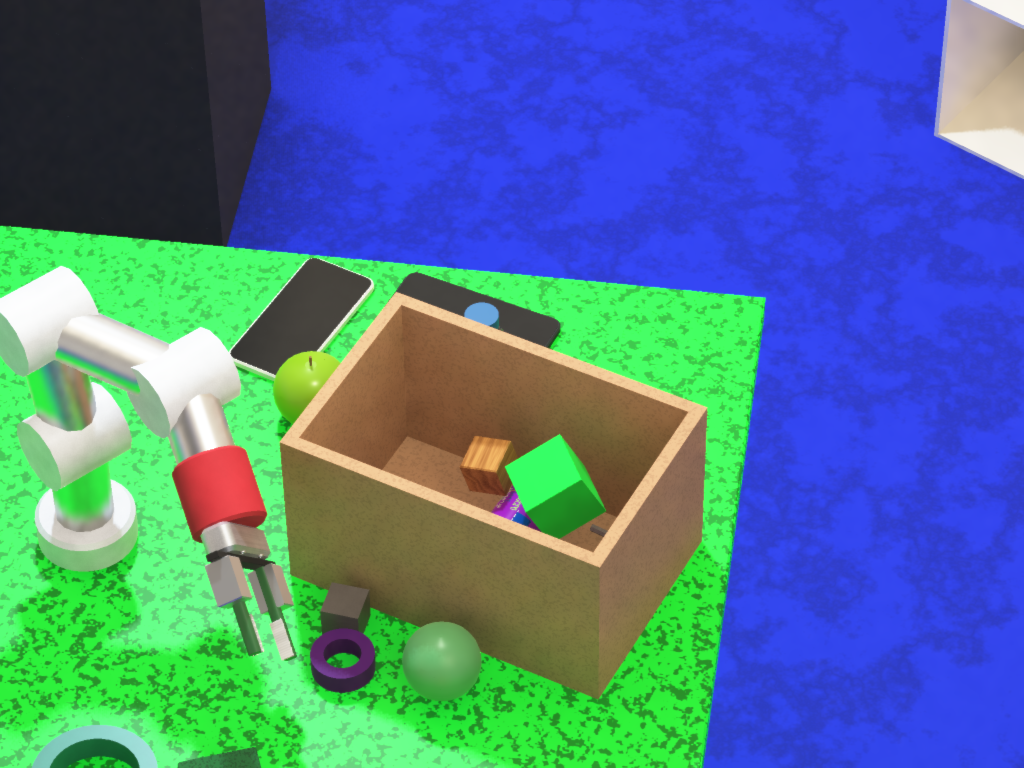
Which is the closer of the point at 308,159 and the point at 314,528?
the point at 314,528

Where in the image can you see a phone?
[301, 316]

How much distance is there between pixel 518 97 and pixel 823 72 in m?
0.38

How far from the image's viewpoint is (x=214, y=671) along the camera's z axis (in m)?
3.13

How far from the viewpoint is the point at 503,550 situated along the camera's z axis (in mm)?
3026

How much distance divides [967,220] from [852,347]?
258 mm

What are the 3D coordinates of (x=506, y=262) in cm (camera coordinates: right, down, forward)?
(-0.6, -14.3, 434.3)

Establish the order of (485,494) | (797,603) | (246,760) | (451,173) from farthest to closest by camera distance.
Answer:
(451,173) > (797,603) > (485,494) > (246,760)

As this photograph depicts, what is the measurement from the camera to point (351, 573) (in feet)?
10.35

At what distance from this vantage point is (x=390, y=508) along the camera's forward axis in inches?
120.59

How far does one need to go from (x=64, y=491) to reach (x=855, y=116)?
64.25 inches

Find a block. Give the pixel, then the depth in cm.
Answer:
(345, 608), 312.9 cm

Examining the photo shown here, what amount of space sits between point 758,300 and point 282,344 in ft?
1.46

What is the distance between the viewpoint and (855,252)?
434.9 centimetres

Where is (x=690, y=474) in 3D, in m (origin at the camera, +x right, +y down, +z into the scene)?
(0.151, 0.077, 3.121)

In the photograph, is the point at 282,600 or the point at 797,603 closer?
the point at 282,600

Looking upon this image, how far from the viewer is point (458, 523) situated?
303.1 cm

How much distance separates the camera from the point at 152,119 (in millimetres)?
4205

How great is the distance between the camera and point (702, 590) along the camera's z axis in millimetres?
3183
